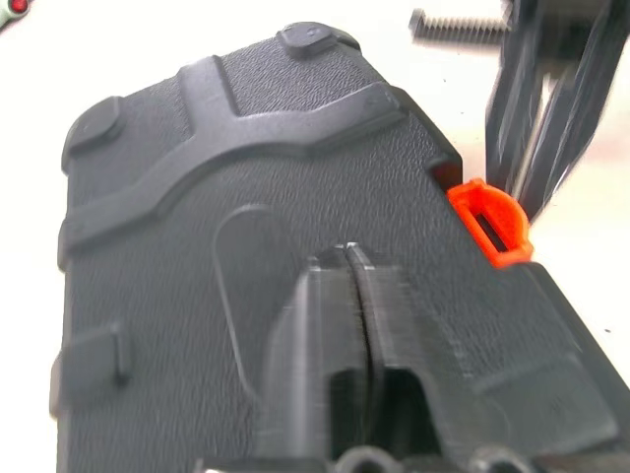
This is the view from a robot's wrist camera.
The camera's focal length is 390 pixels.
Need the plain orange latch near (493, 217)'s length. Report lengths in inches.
close to 1.1 inches
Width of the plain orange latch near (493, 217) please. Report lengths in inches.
It measures about 0.6 inches.
